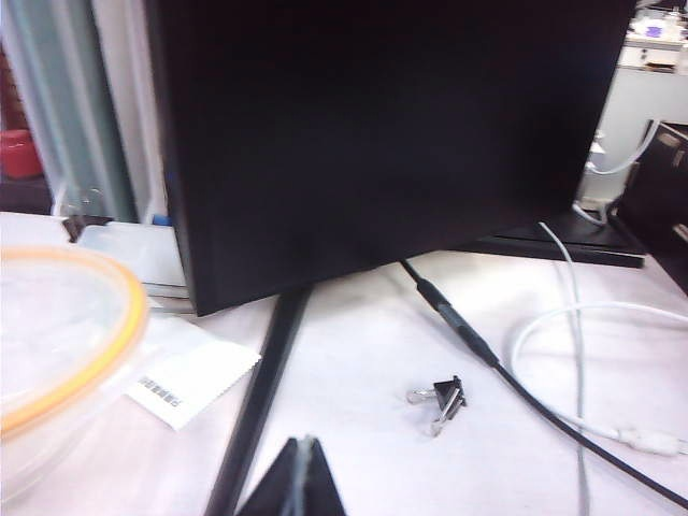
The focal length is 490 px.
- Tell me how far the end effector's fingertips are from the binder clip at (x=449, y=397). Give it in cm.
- 21.9 cm.
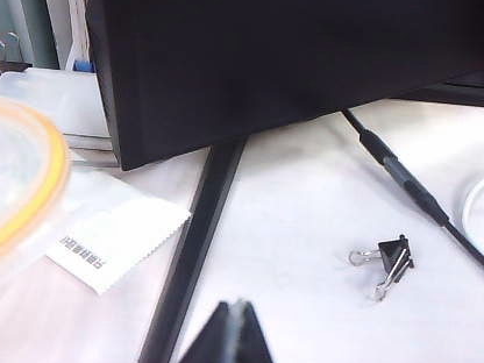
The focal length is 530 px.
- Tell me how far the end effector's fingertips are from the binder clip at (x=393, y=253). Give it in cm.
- 21.9 cm.
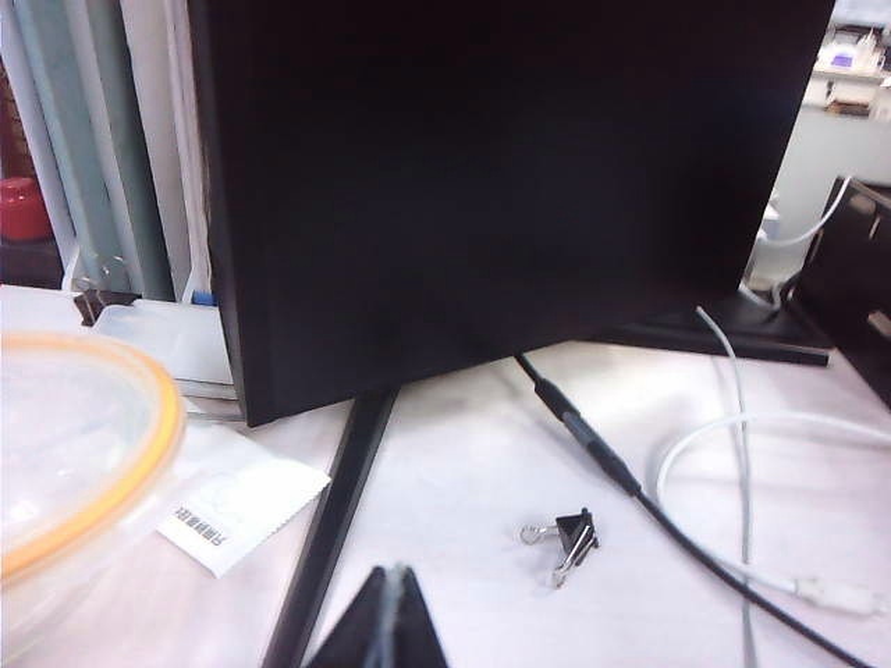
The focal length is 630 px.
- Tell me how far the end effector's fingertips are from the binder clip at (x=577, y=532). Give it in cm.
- 21.7 cm.
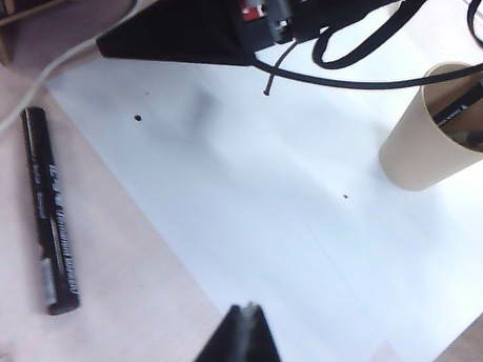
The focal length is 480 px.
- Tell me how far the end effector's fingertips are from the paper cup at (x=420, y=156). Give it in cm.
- 26.9 cm.
